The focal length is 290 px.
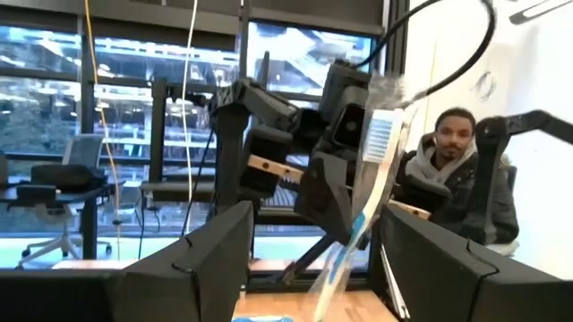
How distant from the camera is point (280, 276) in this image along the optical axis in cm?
65.5

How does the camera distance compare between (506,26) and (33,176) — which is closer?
(33,176)

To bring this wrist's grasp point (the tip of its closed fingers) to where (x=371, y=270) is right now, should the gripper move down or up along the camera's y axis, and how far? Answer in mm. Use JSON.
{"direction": "down", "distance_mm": 232}

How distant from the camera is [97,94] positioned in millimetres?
2999

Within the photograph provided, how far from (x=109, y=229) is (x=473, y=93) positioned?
3.777m

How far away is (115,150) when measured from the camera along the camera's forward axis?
10.068ft

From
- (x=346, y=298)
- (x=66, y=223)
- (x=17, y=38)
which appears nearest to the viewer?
(x=346, y=298)

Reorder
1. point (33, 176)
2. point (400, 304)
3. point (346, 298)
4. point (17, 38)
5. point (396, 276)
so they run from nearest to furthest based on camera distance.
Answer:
point (396, 276)
point (400, 304)
point (346, 298)
point (33, 176)
point (17, 38)

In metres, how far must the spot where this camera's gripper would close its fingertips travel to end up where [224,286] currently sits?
0.045

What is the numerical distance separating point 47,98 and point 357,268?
356.8 cm

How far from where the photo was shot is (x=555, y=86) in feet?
8.271

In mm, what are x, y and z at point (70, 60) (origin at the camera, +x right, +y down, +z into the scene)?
(-2222, -1053, 2910)

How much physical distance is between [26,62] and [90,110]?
717 millimetres

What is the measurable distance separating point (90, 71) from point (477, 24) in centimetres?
388.4

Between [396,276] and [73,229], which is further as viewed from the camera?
[73,229]

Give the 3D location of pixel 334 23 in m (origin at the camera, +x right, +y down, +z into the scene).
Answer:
(0.483, -1.502, 3.087)

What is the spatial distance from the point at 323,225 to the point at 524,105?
3.407m

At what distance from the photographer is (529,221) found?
2441 mm

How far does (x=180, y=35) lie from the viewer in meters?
2.918

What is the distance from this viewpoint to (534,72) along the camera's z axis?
2.678 m

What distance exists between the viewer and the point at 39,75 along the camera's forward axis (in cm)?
289.3

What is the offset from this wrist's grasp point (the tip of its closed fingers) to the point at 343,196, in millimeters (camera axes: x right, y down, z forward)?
(29, 4, 101)

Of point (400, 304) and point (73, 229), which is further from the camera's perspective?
point (73, 229)

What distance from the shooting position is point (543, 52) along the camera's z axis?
8.564ft

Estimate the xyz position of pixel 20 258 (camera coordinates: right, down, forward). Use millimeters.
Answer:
(-2330, 815, 2488)

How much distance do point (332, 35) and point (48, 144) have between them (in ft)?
10.483

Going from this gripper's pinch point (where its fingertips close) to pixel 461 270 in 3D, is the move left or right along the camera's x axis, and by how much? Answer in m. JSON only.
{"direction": "right", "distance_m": 0.028}
